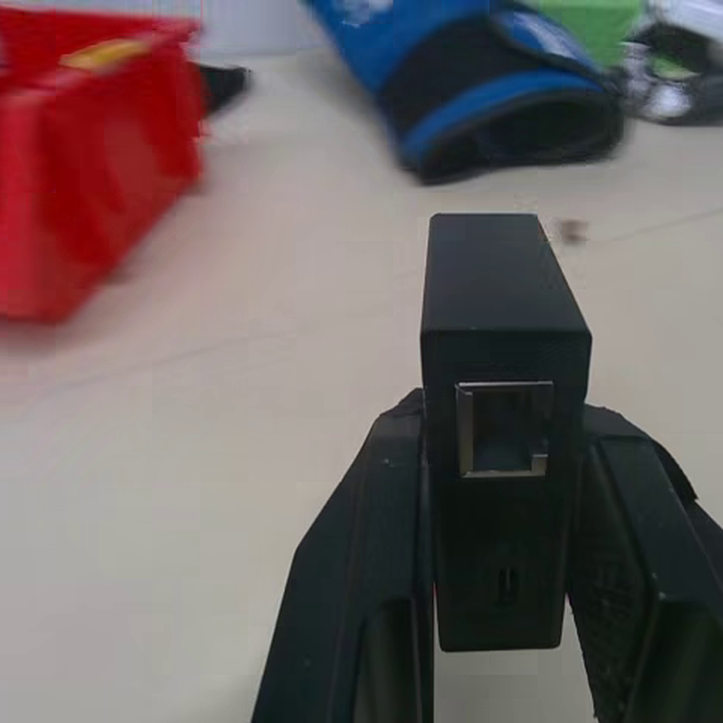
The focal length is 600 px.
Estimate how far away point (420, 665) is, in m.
0.061
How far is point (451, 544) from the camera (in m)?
0.076
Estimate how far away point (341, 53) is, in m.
0.403
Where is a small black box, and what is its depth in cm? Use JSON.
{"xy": [506, 338], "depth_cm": 6.7}
